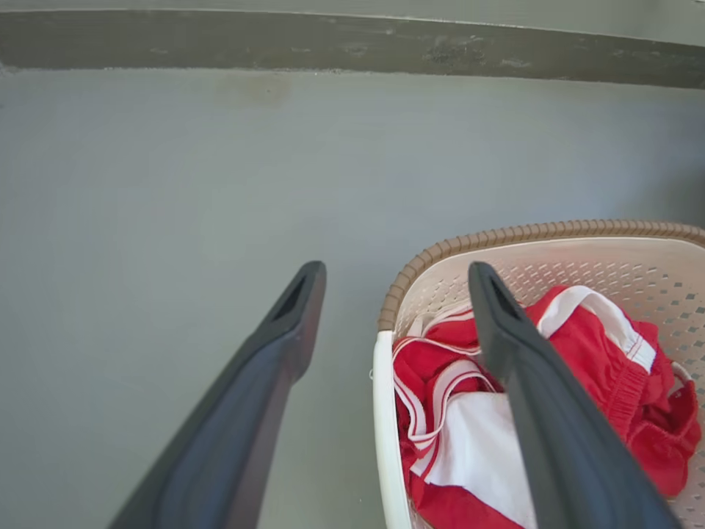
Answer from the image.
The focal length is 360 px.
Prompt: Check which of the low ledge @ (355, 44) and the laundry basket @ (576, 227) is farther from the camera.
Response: the low ledge

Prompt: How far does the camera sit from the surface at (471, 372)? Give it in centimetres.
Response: roughly 27.7 centimetres

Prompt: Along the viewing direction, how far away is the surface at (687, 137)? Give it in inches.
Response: roughly 18.0 inches

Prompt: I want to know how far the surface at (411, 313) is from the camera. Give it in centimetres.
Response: roughly 25.0 centimetres

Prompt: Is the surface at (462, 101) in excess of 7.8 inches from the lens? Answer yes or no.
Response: yes

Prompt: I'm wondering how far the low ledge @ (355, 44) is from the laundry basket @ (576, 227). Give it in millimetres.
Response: roughly 357 millimetres

